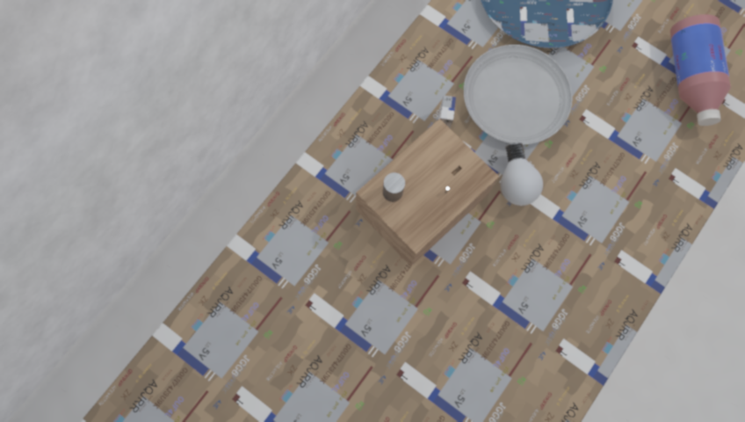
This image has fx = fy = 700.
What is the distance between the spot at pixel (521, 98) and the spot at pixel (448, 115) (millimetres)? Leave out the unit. 138
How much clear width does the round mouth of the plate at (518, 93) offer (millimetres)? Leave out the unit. 159
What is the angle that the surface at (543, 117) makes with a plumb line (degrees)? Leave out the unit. 90
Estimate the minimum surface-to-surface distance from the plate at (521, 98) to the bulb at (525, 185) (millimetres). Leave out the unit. 7
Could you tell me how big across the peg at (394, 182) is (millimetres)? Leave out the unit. 27
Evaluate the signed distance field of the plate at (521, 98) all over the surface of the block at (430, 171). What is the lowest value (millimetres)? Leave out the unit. 59
